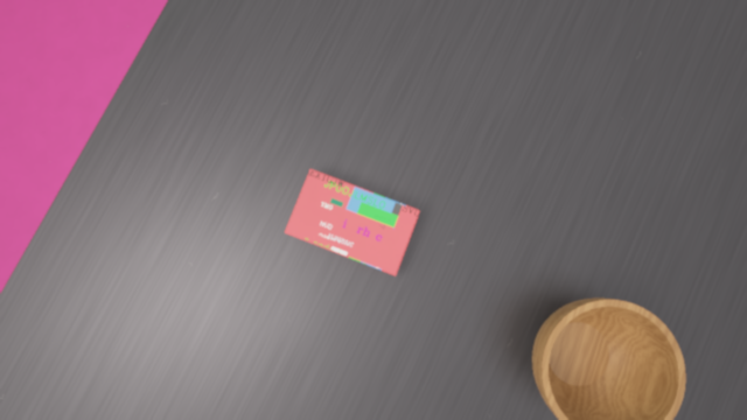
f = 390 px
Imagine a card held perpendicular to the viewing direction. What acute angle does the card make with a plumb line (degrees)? 85
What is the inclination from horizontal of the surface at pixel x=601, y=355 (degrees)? 0
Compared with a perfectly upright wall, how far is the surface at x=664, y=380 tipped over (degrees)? 6
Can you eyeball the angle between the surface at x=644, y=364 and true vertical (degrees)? 25
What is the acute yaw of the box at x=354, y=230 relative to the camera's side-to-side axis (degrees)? 21
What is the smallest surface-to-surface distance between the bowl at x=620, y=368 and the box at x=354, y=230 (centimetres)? 9.4
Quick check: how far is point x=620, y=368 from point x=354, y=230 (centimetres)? 19.5
